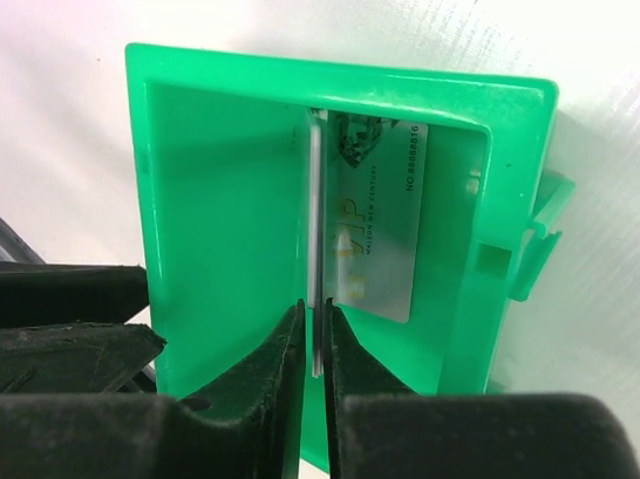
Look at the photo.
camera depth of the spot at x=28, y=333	13.3 centimeters.
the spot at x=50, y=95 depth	30.6 centimeters.
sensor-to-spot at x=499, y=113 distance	8.2 centimeters.
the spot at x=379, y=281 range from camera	20.1 centimeters.
